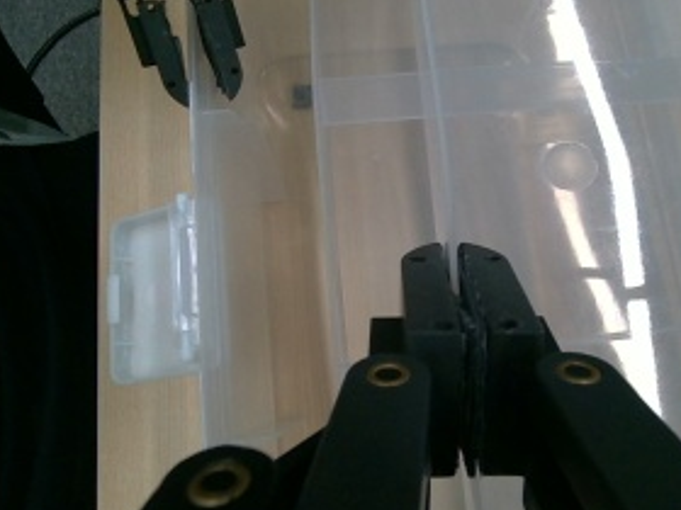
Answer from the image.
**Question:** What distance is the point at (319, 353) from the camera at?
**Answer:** Maybe 0.284 m.

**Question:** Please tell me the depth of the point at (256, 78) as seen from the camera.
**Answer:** About 0.325 m from the camera.

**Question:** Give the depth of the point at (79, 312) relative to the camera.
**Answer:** The camera is 0.316 m from the point at (79, 312).

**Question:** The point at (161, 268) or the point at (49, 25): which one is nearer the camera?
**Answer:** The point at (161, 268) is nearer.

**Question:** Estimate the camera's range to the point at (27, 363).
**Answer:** The depth is 0.294 m.

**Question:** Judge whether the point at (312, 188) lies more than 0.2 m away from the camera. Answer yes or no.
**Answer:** yes

